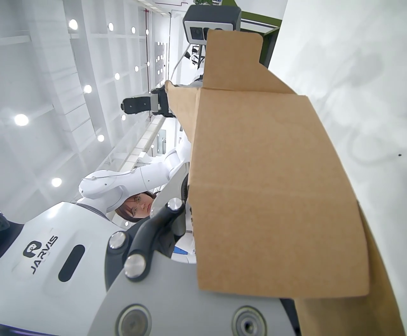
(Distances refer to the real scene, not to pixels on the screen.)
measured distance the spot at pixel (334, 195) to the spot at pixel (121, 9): 684 cm
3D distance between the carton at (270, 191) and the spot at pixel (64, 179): 487 cm
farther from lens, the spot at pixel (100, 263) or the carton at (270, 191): The spot at pixel (100, 263)
